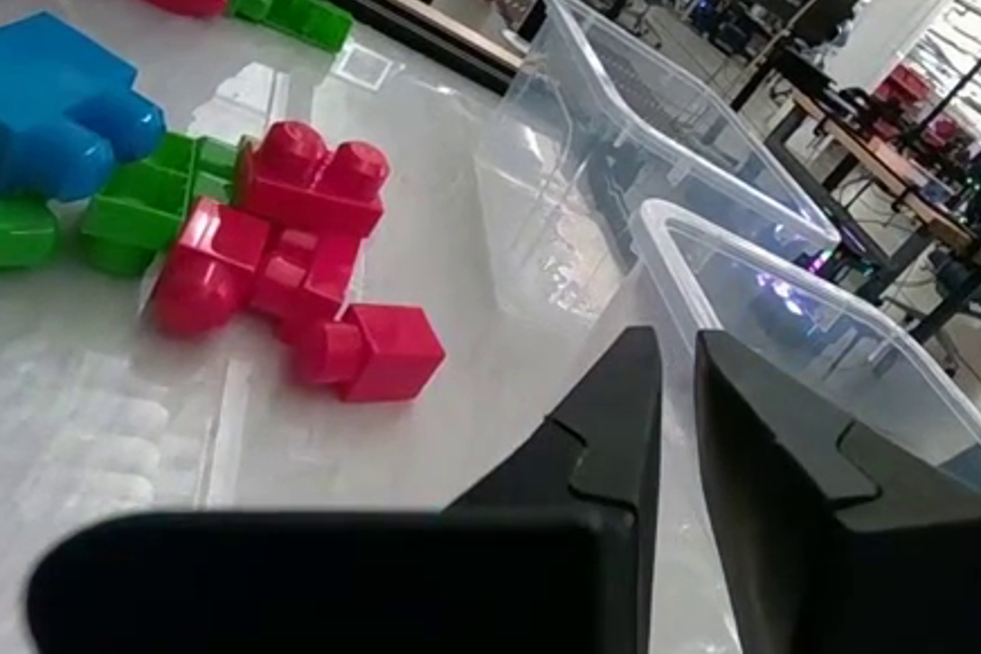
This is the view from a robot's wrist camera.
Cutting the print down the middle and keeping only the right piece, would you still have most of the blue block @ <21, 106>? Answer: no
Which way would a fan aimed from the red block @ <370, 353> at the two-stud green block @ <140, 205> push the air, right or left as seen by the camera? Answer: left
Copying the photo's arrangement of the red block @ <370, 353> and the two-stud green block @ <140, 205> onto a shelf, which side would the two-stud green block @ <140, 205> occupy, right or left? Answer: left
